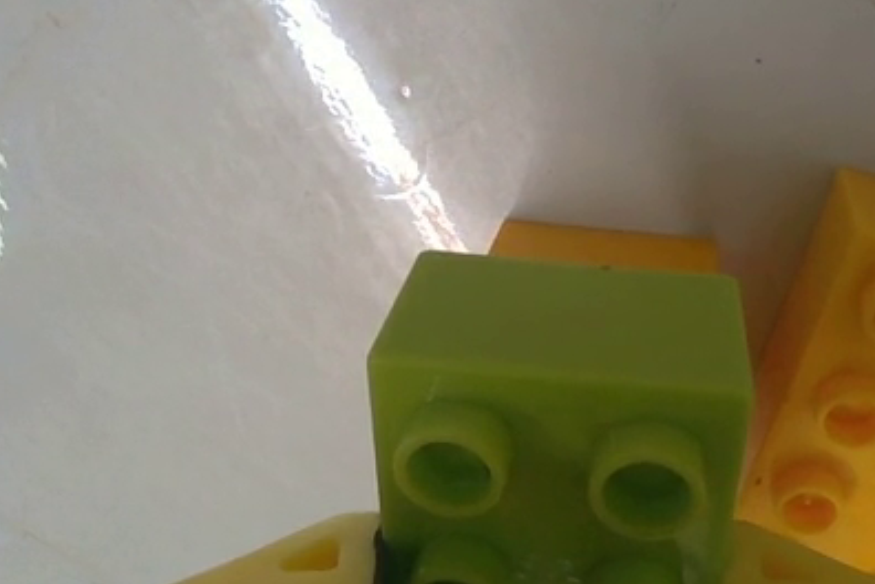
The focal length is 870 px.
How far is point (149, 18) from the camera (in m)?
0.12
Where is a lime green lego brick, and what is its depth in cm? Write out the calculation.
Position in the image: (562, 405)
Opposite edges: (383, 512), (730, 512)
Apparent span = 730 − 383 = 347 px
Real span ≈ 3.1 cm
Distance = focal length × real span / apparent span = 870 × 3.1 / 347 = 7.8 cm
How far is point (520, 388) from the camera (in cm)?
7.3
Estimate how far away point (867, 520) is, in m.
0.12
